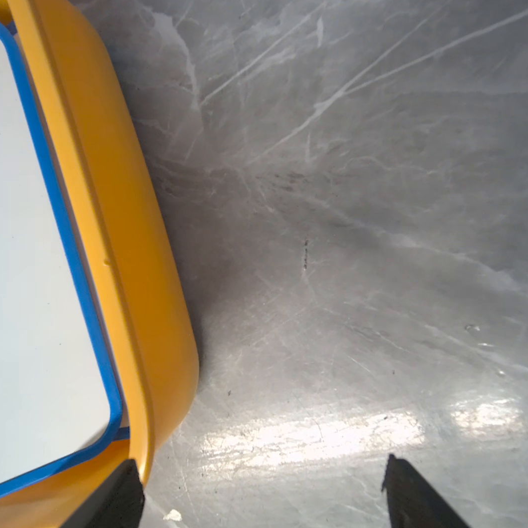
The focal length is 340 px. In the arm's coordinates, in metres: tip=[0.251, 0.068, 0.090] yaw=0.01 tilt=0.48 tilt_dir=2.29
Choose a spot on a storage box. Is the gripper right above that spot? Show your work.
Storage box: at (137, 286)
Going straight down, the gripper lands at: (319, 377)
Offset right in the image ≈ -0.065 m
Offset up in the image ≈ 0.047 m
Image right, in the arm's axes = (cos(yaw), sin(yaw)) = (cos(0.01), sin(0.01)) = (1.000, 0.010)
Image up, in the arm's axes = (-sin(yaw), cos(yaw)) = (-0.010, 1.000)
Move = offset right × image right + offset up × image up = -0.065 × (1.000, 0.010) + 0.047 × (-0.010, 1.000) = (-0.065, 0.046) m
New position = tip + move = (0.251, 0.068) + (-0.065, 0.046) = (0.186, 0.114) m
Distance to move = √((-0.065)² + 0.046²) = 0.080 m
Lined up (within 0.02 m)? 0.080 ≥ 0.02, so no
